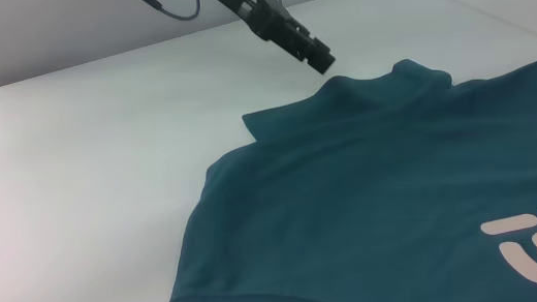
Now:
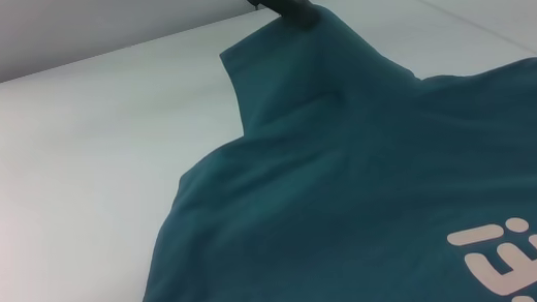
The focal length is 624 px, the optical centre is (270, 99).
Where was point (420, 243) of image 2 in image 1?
[453, 232]
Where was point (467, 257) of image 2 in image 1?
[501, 245]
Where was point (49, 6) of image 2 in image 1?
[76, 4]
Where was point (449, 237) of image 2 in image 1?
[482, 226]
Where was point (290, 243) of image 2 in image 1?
[320, 232]
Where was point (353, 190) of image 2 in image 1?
[383, 181]
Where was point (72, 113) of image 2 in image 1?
[100, 107]
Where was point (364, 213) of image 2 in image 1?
[394, 203]
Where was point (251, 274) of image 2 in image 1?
[281, 261]
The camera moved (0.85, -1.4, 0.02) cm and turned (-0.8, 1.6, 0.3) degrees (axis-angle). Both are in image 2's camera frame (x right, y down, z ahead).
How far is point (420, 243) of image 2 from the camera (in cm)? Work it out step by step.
Match in image 1: (453, 232)
Lens distortion: small
Corrected for the turn = (453, 232) rotated by (0.8, -1.6, -0.3) degrees = (434, 221)
Disparity in y = 221 - 243 = -22 px
Pixels from centre = 221 - 99 = 122 px
Depth = (focal length * move down - pixels from centre * move ahead) / disparity = (624 * (-1.4) - 122 * 0.02) / (-22) = (-873.6 - 2.44) / (-22) = -876.04 / (-22) = 39.8 cm
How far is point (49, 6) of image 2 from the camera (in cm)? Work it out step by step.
Match in image 1: (76, 4)
Lens distortion: small
Corrected for the turn = (76, 4) rotated by (0.8, -1.6, -0.3) degrees = (56, -5)
Disparity in y = -5 - 6 = -11 px
Pixels from centre = -5 - 99 = -104 px
Depth = (focal length * move down - pixels from centre * move ahead) / disparity = (624 * (-1.4) - (-104) * 0.02) / (-11) = (-873.6 - (-2.08)) / (-11) = -871.52 / (-11) = 79.2 cm
